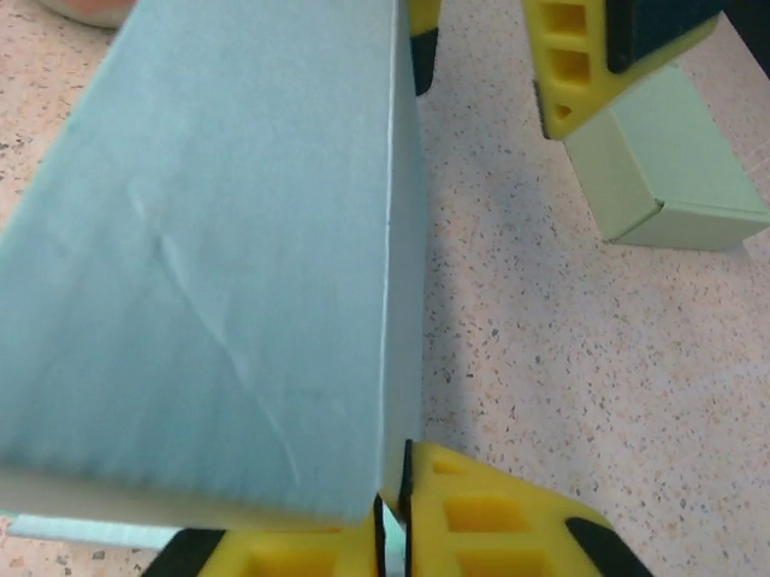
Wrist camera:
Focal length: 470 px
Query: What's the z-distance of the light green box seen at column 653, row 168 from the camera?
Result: In this image, the depth of the light green box seen at column 653, row 168 is roughly 28.5 centimetres.
